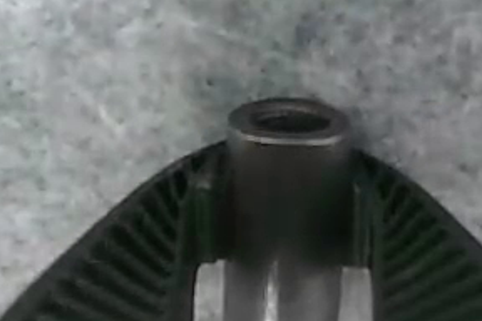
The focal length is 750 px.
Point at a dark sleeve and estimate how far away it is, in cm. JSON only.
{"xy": [283, 231], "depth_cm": 10.8}
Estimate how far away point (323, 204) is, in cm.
10.9
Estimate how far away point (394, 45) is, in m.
0.116
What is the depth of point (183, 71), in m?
0.117
